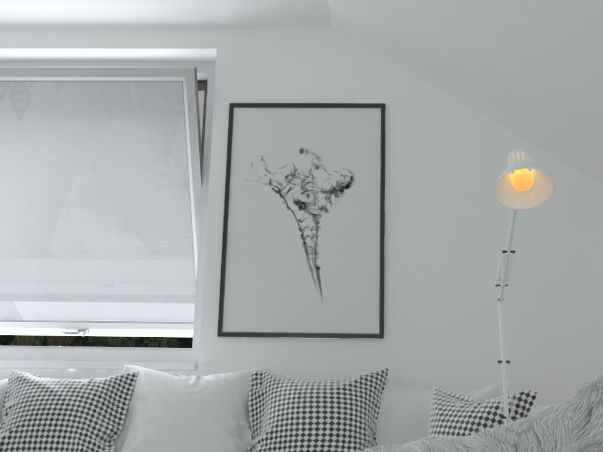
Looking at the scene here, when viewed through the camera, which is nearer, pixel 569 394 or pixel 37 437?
pixel 37 437

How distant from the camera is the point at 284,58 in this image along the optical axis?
378cm

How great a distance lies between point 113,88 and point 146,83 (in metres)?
0.15

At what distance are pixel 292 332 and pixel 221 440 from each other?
715 mm

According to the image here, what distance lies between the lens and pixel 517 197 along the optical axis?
6.24 feet

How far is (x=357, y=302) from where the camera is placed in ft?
11.5

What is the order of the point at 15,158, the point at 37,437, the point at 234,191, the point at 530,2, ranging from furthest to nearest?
the point at 15,158 → the point at 234,191 → the point at 37,437 → the point at 530,2

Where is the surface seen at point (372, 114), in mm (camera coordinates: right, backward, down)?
(327, -3669, -511)

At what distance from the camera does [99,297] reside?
161 inches

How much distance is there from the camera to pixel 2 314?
4171 millimetres

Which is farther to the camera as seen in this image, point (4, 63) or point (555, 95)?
point (4, 63)

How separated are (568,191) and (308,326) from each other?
4.27 feet

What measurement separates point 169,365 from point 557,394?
164 cm

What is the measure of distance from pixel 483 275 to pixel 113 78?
1.89 meters

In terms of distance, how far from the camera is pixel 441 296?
347cm

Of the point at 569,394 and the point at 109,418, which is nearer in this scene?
the point at 109,418

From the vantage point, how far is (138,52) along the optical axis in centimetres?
391

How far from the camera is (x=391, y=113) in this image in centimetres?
367

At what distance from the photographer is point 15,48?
392 centimetres

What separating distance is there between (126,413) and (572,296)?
1907 millimetres

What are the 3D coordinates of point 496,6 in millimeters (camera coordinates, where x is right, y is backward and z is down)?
(668, -2706, -751)

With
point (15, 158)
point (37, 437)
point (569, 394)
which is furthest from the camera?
point (15, 158)

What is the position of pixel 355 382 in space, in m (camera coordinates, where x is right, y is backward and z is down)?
(0.20, -2.99, 0.58)
